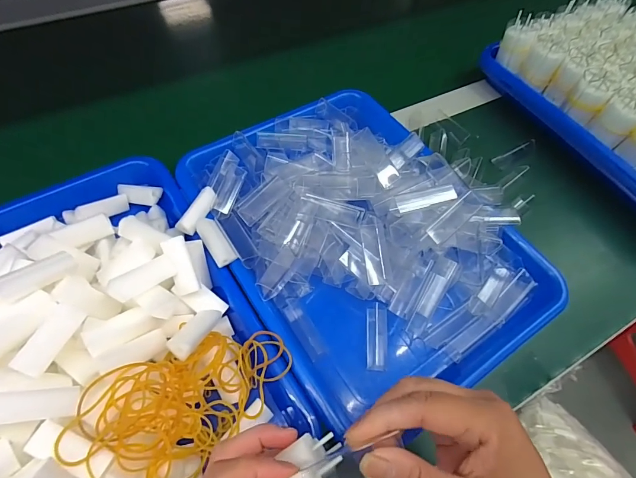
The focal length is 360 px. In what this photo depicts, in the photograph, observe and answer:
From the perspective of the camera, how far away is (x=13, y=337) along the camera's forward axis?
0.230 metres

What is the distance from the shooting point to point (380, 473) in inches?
6.96

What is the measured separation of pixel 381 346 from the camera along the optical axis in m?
0.312

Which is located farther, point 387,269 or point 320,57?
point 320,57

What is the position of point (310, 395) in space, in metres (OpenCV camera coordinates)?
(-0.006, 0.116, 0.271)

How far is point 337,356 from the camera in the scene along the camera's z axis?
300 millimetres

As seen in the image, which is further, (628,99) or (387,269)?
(628,99)

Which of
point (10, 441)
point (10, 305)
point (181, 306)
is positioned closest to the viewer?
point (10, 441)

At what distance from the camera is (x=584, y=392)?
1030 millimetres

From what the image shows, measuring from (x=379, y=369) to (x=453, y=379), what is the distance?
0.062 meters

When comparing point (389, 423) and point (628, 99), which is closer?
point (389, 423)

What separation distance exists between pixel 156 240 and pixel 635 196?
0.475m

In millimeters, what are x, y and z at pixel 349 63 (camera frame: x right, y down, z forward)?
(47, -260, 541)

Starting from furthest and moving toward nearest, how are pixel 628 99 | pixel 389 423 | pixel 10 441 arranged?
pixel 628 99, pixel 10 441, pixel 389 423

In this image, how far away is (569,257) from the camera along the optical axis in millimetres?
398

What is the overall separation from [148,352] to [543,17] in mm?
580

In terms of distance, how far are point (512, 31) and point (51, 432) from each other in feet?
1.955

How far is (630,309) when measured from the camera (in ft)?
1.158

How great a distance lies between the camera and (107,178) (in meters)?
0.366

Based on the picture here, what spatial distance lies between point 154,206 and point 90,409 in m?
0.189

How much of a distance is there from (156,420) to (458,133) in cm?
43.1

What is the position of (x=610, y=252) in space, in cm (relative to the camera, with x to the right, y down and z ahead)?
(31.2, 1.5, 38.9)

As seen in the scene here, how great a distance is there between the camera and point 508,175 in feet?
1.378
